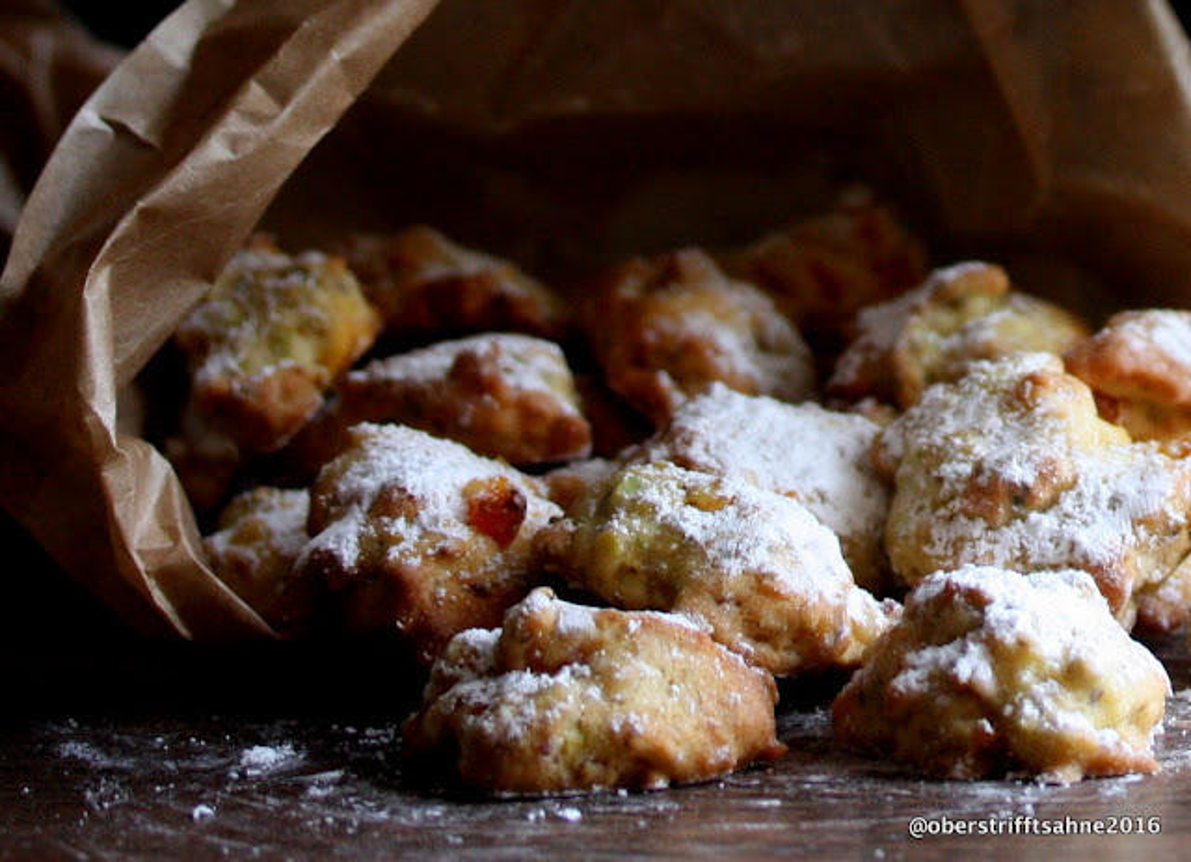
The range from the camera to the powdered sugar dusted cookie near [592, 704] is 29.5 centimeters.
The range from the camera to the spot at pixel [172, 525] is 34.5 centimeters.
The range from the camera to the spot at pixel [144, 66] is 35.0 centimeters.
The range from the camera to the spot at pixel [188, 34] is 35.2 centimeters.
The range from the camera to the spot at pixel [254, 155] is 34.3 centimeters.
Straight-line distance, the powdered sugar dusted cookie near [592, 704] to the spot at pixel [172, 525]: 8.3 centimeters.
